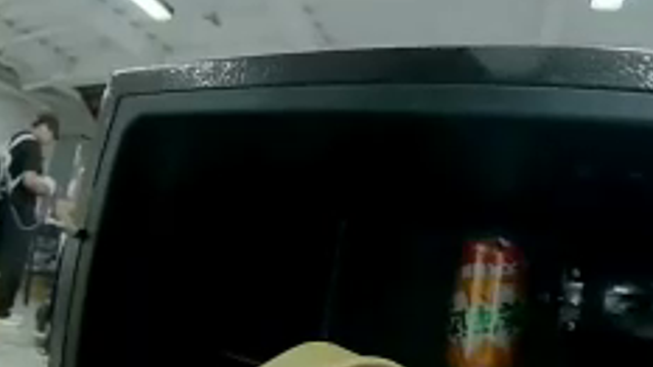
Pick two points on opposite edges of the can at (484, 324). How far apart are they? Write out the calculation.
True span ≈ 5.4 cm
Edge pixels: (449, 321), (519, 327)
Span in pixels = √((519 - 449)² + (327 - 321)²) = 70 px
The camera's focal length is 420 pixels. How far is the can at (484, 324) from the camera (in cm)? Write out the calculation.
Distance from the camera = focal length × true span / span in pixels = 420 × 5.4 / 70 = 32.4 cm
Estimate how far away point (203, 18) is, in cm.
413.5
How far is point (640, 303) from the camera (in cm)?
17.1
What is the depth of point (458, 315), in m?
0.325
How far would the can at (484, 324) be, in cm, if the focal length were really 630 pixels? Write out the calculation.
Distance from the camera = focal length × true span / span in pixels = 630 × 5.4 / 70 = 48.6 cm
